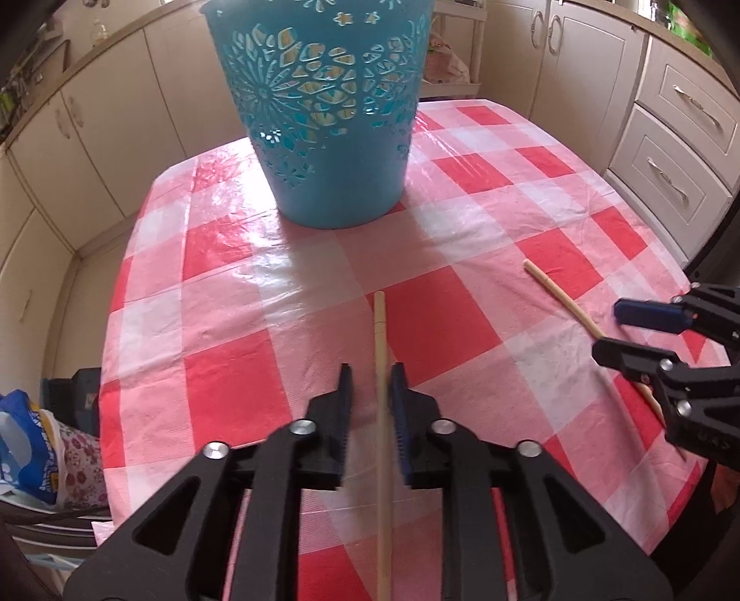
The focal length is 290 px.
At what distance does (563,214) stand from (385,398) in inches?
8.15

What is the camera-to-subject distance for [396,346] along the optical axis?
0.454 ft

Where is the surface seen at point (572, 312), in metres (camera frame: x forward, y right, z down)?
(0.143, 0.127, 0.008)

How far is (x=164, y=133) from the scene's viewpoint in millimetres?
653

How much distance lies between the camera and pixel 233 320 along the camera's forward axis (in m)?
0.147

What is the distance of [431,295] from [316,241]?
0.081 metres

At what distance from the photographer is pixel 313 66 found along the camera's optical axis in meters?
0.088

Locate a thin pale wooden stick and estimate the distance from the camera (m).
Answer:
(380,370), 0.132 m

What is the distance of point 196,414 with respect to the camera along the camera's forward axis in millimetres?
117

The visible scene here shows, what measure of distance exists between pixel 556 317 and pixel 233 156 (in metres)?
0.322

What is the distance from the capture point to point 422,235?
0.590ft

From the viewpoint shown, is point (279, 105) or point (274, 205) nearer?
point (279, 105)

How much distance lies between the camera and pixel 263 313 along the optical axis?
0.491 ft

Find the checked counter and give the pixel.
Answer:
[222, 370]

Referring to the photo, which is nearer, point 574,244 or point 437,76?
point 574,244

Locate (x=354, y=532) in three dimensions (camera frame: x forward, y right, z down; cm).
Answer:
(9.0, -0.5, 9.7)

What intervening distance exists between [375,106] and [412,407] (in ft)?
0.438

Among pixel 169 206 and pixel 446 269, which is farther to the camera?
pixel 169 206

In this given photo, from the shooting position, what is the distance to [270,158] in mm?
142
